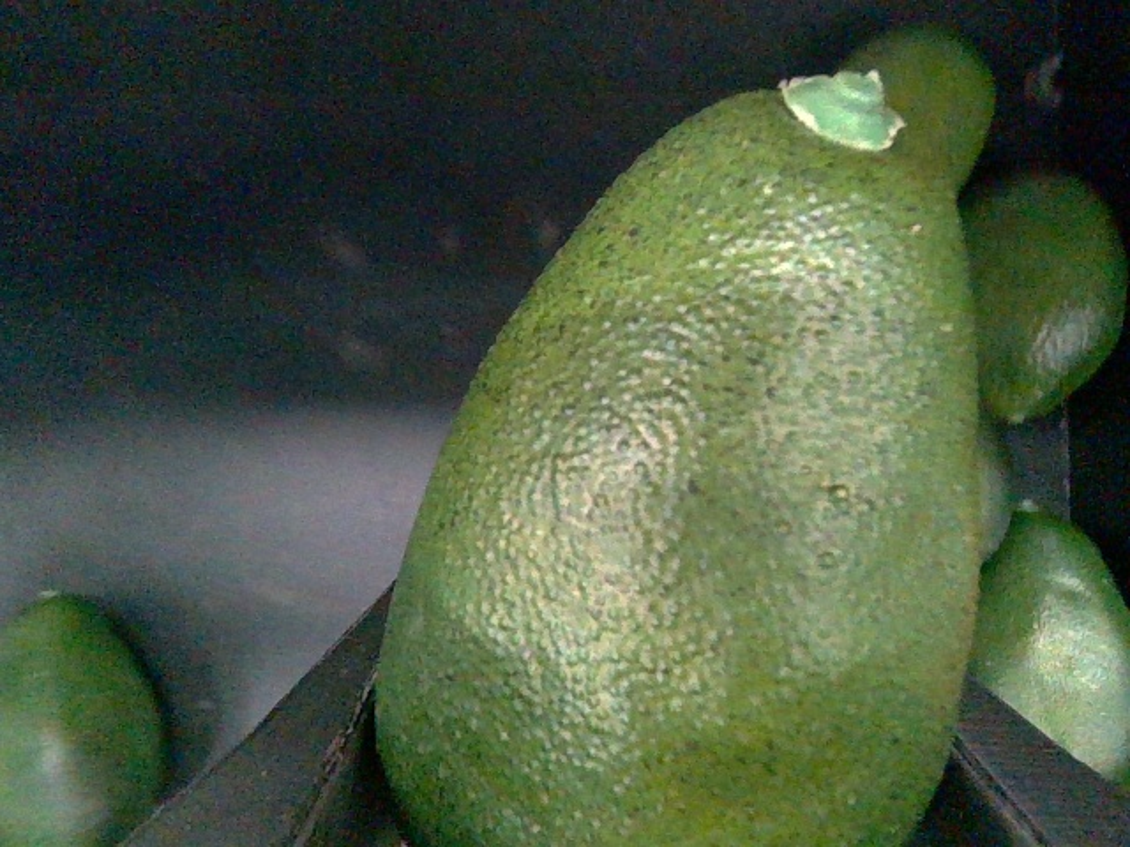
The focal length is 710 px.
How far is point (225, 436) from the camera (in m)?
0.277
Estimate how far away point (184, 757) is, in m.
0.270
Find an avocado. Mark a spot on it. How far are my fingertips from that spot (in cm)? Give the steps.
Where the fingertips would meet: at (620, 590), depth ≈ 10.0 cm
Avocado: at (707, 514), depth ≈ 5.6 cm
Forward = object depth - fingertip depth = 5.6 - 10.0 = -4.4 cm
Right of the fingertips ≈ 0.3 cm
Down from the fingertips ≈ -1.6 cm
Straight-line distance = √(forward² + right² + down²) = √((-4.4)² + 0.3² + (-1.6)²) = 4.7 cm
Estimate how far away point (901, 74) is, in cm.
21.7
